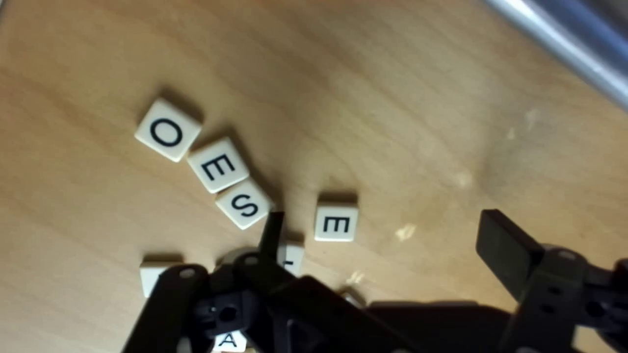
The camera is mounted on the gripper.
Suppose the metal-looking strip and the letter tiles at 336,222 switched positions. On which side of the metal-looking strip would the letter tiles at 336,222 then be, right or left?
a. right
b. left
a
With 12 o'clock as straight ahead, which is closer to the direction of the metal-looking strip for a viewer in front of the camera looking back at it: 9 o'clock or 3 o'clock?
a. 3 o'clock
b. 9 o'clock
b
